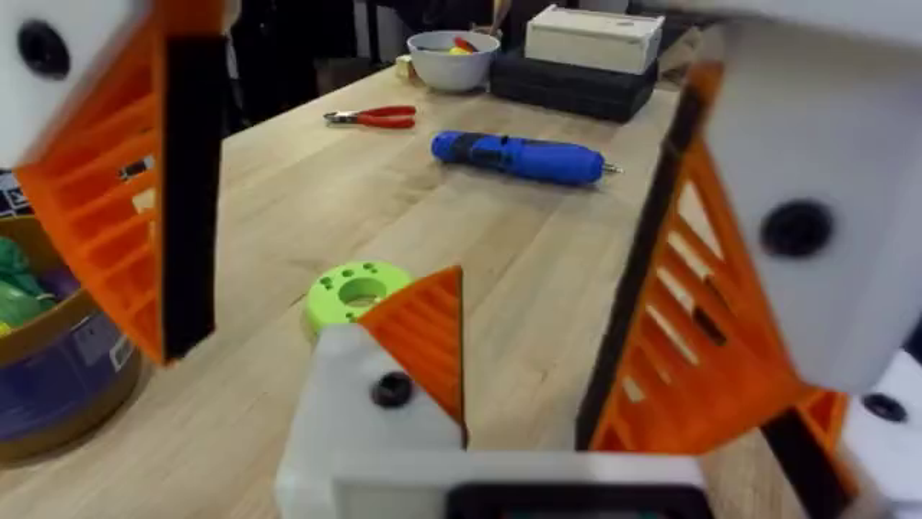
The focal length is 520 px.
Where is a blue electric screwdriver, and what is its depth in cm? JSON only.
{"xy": [522, 156], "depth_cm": 60.5}
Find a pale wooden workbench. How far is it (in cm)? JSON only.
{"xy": [576, 274], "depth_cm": 47.7}
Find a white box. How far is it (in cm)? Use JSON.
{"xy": [594, 36], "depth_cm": 77.5}
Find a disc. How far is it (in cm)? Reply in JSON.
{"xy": [356, 290], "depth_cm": 43.6}
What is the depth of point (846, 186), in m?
0.096
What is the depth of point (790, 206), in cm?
10.0
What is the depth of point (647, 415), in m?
0.145
